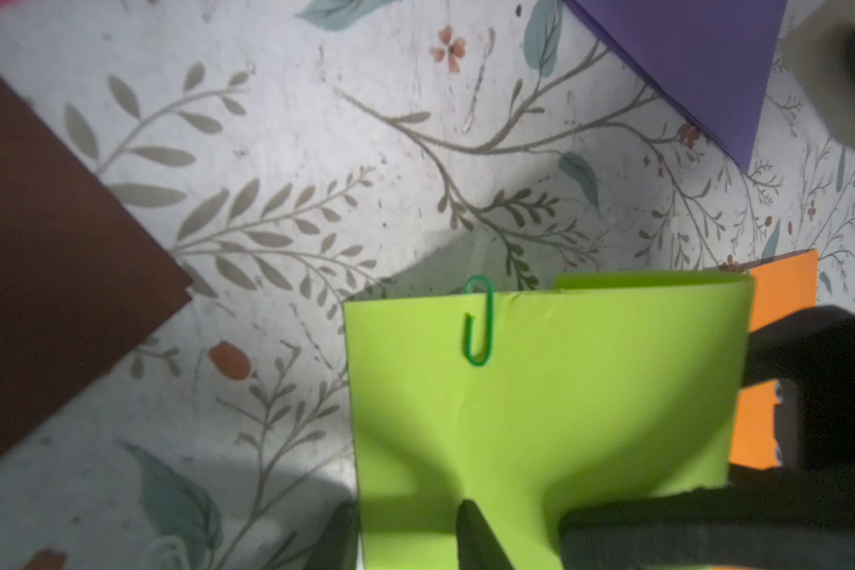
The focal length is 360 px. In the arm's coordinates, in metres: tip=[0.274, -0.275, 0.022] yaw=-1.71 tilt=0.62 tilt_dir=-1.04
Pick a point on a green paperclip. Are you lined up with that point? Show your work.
Green paperclip: at (478, 321)
Spot straight below the gripper: (397, 511)
Offset right in the image ~ 0.020 m
Offset up in the image ~ 0.048 m
Image right, in the arm's axes = (cos(yaw), sin(yaw)) = (cos(-1.71), sin(-1.71)) = (-0.139, -0.990)
Image up, in the arm's axes = (-sin(yaw), cos(yaw)) = (0.990, -0.139)
Move = offset right * image right + offset up * image up = 0.020 * (-0.139, -0.990) + 0.048 * (0.990, -0.139) = (0.045, -0.026) m
Goal = tip + move = (0.274, -0.275) + (0.045, -0.026) = (0.319, -0.301) m
Length of the move = sqrt(0.045**2 + (-0.026)**2) = 0.052 m
Lined up (within 0.02 m)? 0.052 >= 0.02, so no
